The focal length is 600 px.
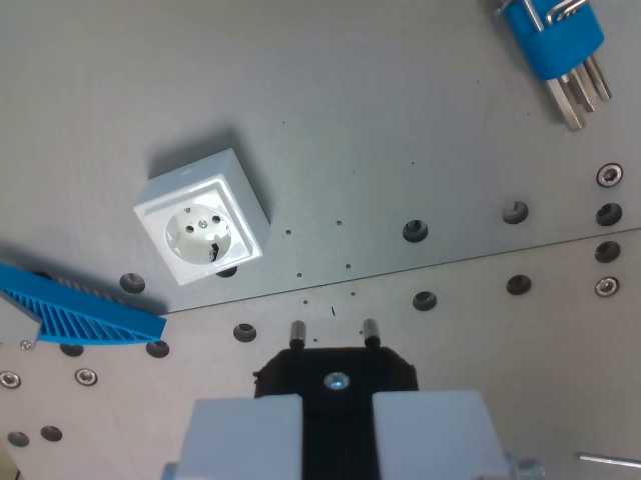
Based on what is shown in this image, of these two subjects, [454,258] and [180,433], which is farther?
[180,433]

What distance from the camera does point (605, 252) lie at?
0.45 m

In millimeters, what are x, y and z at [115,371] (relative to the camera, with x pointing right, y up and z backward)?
(-171, -104, -492)

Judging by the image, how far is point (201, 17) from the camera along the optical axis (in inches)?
14.27

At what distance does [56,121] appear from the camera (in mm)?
392

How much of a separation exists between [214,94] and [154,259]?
134mm

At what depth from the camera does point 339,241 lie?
1.432ft

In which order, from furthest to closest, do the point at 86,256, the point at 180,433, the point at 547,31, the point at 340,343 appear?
the point at 180,433 → the point at 340,343 → the point at 86,256 → the point at 547,31

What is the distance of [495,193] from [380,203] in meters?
0.08

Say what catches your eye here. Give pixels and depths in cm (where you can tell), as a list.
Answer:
- white socket (201, 232): 39.5 cm
- grey metal plate (402, 120): 39.4 cm
- black plug (335, 372)

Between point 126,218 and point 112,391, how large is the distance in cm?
16.5

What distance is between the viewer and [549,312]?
470 millimetres

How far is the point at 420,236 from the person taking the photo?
43.5 cm

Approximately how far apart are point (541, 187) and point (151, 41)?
276 millimetres

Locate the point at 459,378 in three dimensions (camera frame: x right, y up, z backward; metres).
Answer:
(0.113, -0.112, -0.500)

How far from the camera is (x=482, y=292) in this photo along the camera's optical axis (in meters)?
0.46

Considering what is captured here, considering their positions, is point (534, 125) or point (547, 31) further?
point (534, 125)

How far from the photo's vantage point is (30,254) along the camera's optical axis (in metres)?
0.44
